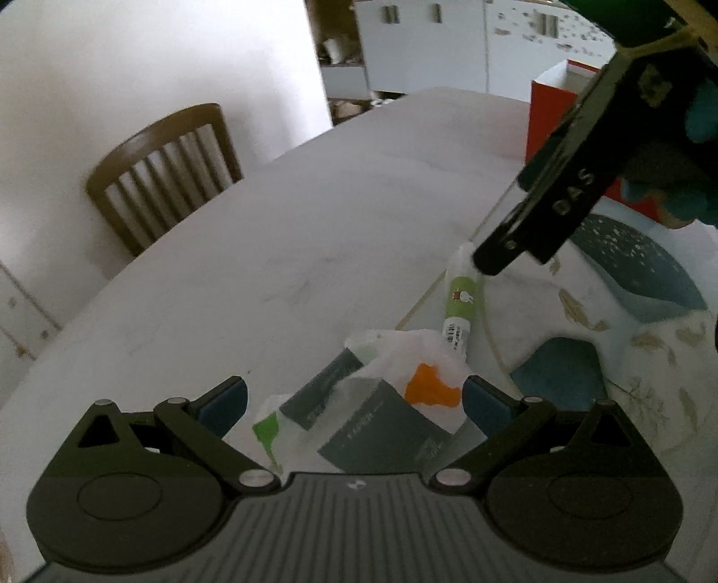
What depth would a depth sensor at the camera report for the surface at (416, 60)?
A: 56.8 centimeters
B: 346.1 centimeters
C: 103.8 centimeters
D: 189.5 centimeters
D

Judging from the image, how far is the surface at (250, 333) from the surface at (416, 60)?
A: 242.1 centimeters
B: 352.9 centimeters
A

Which sits closer to the camera, the surface at (272, 427) or the surface at (625, 204), in this frame?
A: the surface at (625, 204)
B: the surface at (272, 427)
B

How far does the camera sit from the surface at (202, 77)?
A: 79.3 centimeters
B: 130.1 centimeters
A

Estimate the distance between the camera and the surface at (250, 333).
A: 16.5 centimeters
B: 25.8 centimeters
B

Give me the depth of the surface at (211, 47).
A: 23.3 centimeters
B: 135.4 centimeters
C: 41.8 centimeters
D: 75.3 centimeters
D

